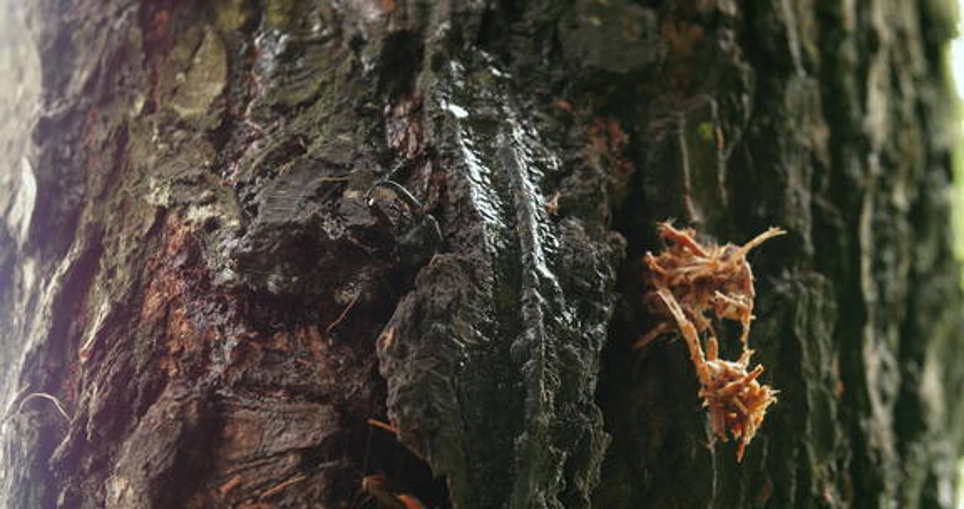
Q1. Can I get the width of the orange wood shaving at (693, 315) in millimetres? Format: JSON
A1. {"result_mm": 32}

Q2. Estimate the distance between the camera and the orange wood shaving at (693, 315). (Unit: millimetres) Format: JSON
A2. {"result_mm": 238}

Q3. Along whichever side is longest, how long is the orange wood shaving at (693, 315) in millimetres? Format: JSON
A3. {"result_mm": 62}

